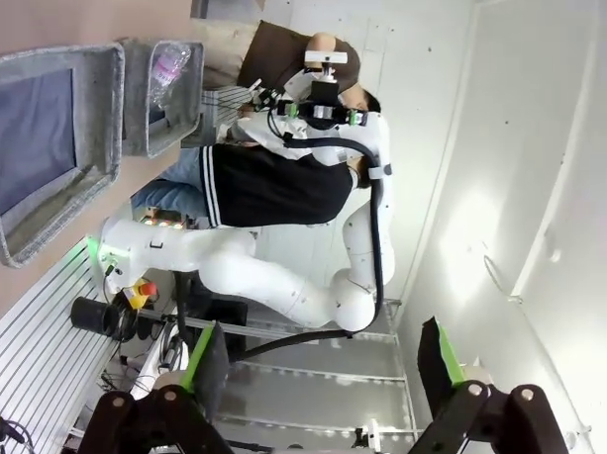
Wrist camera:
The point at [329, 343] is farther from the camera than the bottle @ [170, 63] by 3.00 metres.
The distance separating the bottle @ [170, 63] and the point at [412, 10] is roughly 2.97 metres.
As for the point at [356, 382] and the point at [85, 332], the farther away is the point at [356, 382].
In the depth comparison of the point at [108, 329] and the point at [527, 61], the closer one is the point at [108, 329].
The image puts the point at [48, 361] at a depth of 0.61 metres.
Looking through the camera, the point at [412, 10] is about 2.73 metres away.
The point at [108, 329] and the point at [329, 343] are 3.09 metres apart.
